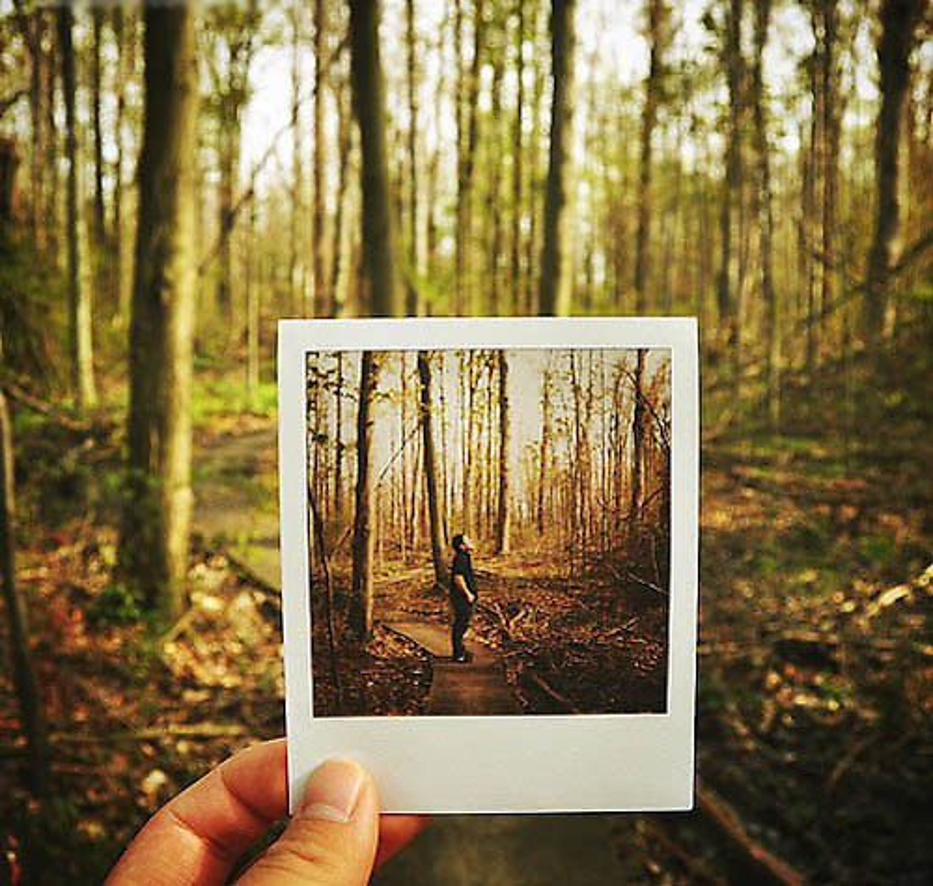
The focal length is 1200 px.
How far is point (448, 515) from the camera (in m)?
0.263
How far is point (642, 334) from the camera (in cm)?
25.5
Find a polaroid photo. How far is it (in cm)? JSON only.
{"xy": [491, 560], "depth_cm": 26.1}
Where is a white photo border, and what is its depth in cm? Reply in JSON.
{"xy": [499, 743], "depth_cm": 25.8}
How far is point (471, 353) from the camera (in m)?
0.257
